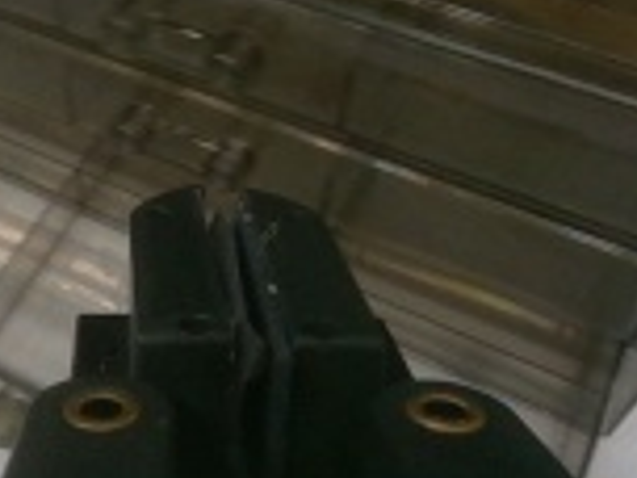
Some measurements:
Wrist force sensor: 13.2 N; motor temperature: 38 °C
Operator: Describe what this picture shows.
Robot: A blurry close-up shows a dark two-jawed gripper in front of clear, see-through panels with shiny edges.
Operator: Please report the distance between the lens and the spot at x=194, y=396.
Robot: ~78 millimetres
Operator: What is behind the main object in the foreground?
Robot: Behind it are clear, see-through panels that look like plastic.
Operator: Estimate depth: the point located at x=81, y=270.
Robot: ~256 millimetres
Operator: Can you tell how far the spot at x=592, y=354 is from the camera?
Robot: ~224 millimetres
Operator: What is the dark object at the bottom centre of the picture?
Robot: A robot gripper
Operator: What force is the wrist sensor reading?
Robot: The wrist force sensor reads 13.2 N.
